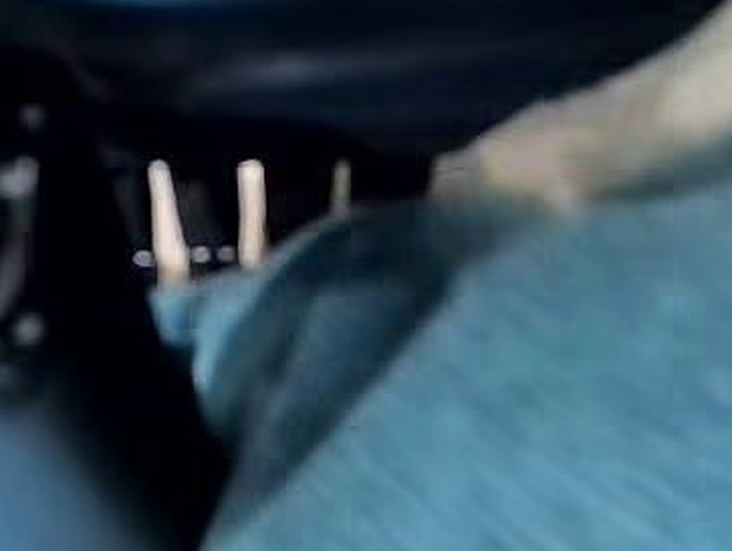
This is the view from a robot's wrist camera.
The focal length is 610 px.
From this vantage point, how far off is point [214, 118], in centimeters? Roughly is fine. 6 centimeters
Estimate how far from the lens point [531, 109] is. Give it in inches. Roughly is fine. 3 inches
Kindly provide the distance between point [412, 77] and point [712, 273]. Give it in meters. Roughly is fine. 0.04 meters
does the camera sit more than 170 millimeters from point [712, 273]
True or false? false
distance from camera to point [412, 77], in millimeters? 63 millimeters
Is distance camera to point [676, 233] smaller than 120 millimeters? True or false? true
